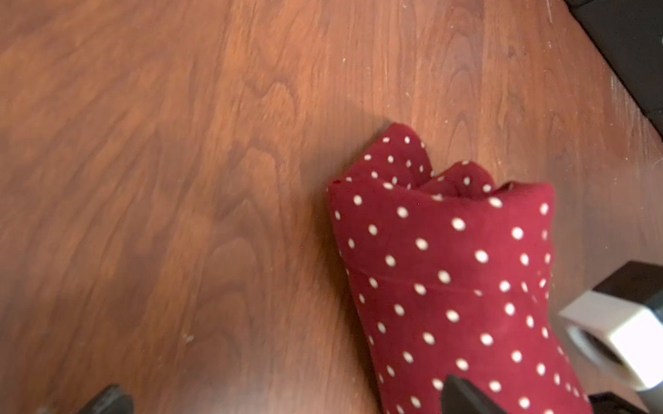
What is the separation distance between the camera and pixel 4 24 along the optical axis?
0.302 feet

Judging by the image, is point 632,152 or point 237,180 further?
point 632,152

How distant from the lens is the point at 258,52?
0.145 m

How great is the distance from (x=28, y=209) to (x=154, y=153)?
0.041m

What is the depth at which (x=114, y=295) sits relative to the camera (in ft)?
0.336

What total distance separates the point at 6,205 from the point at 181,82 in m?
0.069

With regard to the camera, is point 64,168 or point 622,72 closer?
point 64,168

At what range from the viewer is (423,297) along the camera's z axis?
12.9cm

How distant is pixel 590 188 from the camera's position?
333 mm

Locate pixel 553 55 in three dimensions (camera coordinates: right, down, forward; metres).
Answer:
(0.199, -0.130, 0.324)

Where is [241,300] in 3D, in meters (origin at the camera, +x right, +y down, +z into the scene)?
(-0.036, 0.035, 0.128)

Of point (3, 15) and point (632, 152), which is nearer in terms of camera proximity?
point (3, 15)

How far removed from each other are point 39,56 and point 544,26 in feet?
1.239

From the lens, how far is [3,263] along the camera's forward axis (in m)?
0.086

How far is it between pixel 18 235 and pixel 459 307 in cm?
14.7

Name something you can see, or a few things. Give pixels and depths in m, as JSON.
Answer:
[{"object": "roll", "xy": [447, 285], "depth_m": 0.125}]

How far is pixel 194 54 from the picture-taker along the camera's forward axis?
0.128 metres

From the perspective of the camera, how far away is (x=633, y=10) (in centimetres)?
34.1
